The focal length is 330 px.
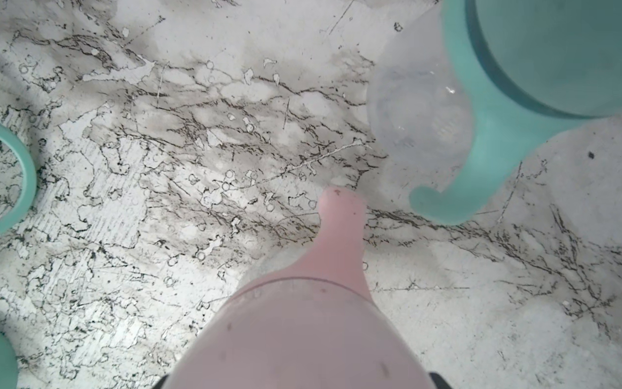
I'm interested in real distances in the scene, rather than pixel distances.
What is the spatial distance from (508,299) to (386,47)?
18.2 cm

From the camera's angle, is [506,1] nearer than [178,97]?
Yes

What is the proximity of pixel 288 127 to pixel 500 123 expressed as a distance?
5.48 inches

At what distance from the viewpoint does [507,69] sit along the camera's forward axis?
9.8 centimetres

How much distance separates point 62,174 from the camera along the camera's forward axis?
0.213m

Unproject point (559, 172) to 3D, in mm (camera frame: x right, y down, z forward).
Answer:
(171, -14, 235)

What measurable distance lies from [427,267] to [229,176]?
0.481 ft

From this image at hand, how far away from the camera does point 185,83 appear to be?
219 mm

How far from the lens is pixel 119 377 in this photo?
0.699 feet

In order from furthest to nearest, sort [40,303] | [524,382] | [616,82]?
1. [524,382]
2. [40,303]
3. [616,82]

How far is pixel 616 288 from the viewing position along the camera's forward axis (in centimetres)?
23.7

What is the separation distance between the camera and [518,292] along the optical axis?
232 millimetres

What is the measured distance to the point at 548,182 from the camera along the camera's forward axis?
234 millimetres

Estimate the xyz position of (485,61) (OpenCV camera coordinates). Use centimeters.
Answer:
(5.2, -3.7, 10.3)

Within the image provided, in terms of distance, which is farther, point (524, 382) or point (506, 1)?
point (524, 382)

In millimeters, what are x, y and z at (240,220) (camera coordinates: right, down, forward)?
(-48, 16, 220)

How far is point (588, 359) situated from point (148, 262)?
311 mm

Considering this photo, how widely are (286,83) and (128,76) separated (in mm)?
104

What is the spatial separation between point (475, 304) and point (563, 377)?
3.17 inches

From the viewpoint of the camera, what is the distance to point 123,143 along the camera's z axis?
0.708 ft

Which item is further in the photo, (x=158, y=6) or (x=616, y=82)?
(x=158, y=6)

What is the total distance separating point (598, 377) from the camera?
0.772 feet

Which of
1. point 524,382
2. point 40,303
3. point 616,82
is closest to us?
point 616,82
